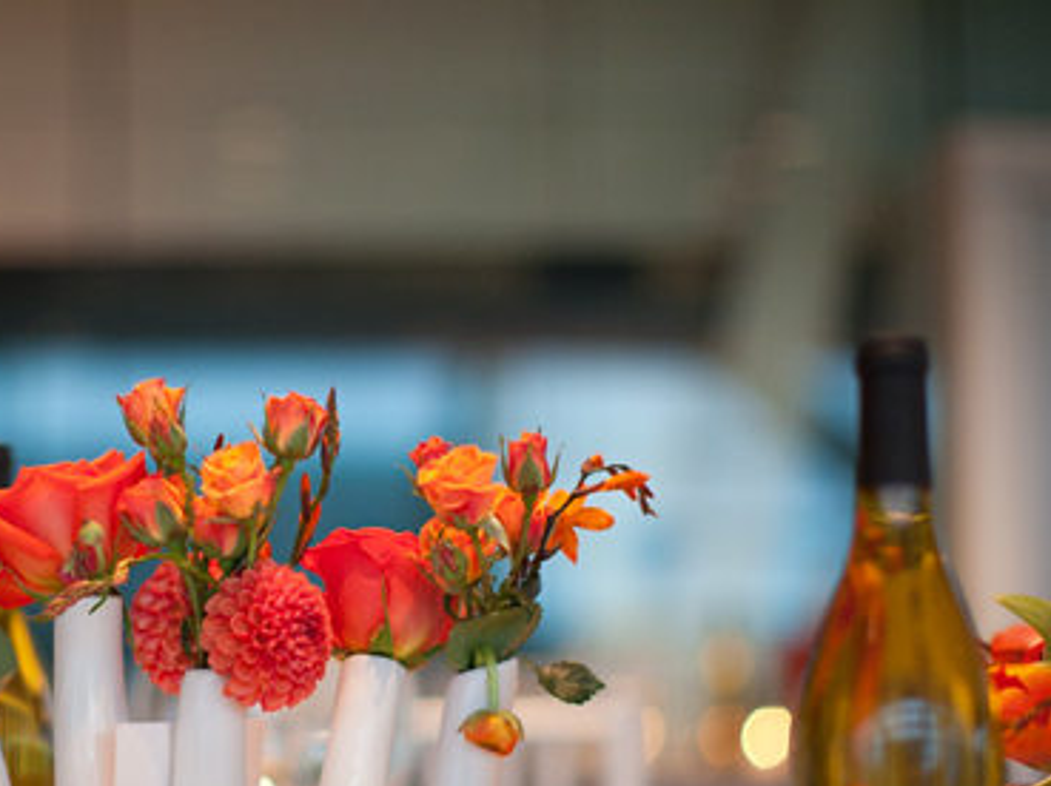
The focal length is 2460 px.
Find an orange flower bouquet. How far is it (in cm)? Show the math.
Location: (508, 556)
Endpoints: (497, 753), (522, 434)
Apparent size = sqrt((522 - 497)^2 + (753 - 434)^2) = 320 px
Actual size: about 13.6 cm
Depth = focal length * actual size / apparent size = 2460 * 13.6 / 320 = 104.5 cm
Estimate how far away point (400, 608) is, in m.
1.069
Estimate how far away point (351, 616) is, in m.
1.071
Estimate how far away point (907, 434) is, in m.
0.941
